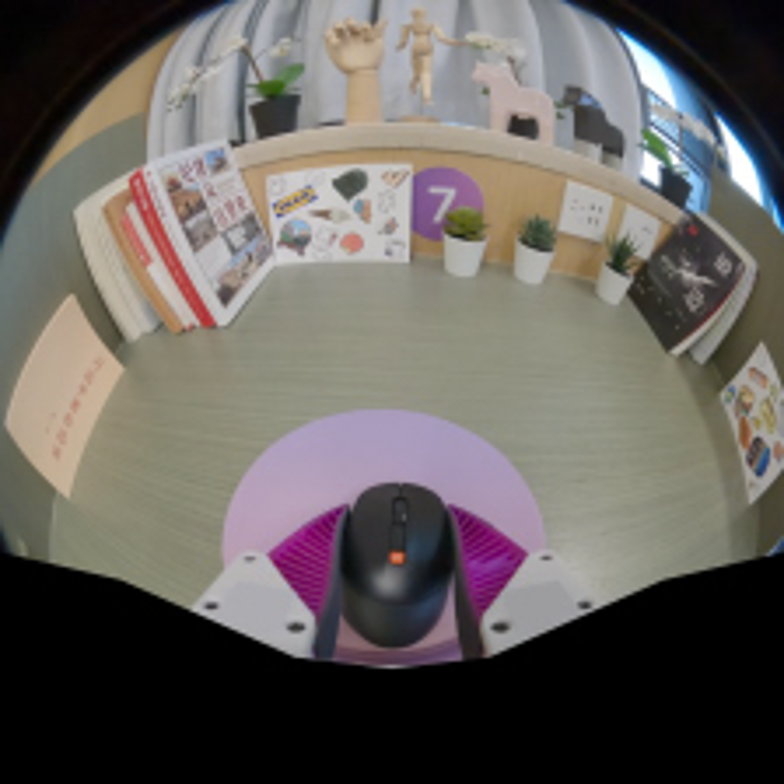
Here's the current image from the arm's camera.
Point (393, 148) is 17 centimeters above the table.
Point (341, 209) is 8 centimeters above the table.
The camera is 21 centimeters above the table.
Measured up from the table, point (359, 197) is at 10 centimeters.
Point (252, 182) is 15 centimeters above the table.
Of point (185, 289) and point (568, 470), point (185, 289) is higher.
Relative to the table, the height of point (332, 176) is 13 centimeters.
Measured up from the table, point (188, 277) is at 8 centimeters.
